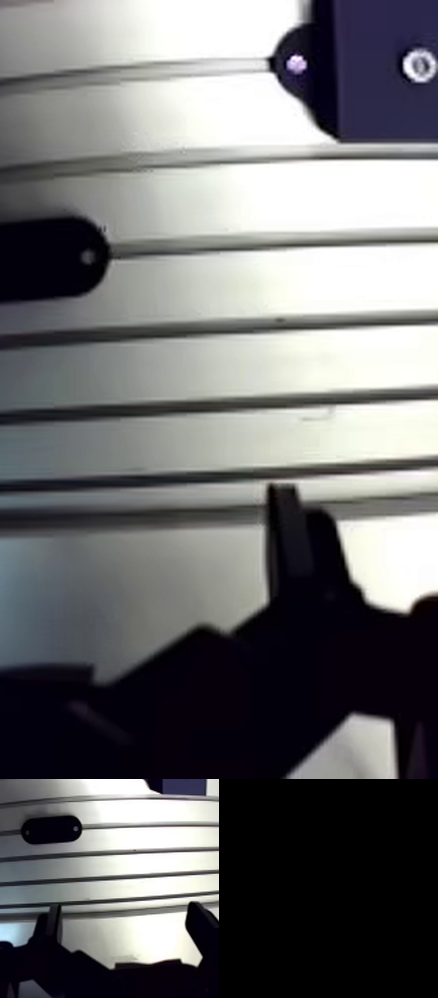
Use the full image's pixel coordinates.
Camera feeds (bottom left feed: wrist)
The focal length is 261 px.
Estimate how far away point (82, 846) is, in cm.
45.7
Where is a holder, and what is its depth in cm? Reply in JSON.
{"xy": [51, 830], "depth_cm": 42.5}
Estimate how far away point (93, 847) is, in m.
0.457
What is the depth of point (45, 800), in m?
0.423
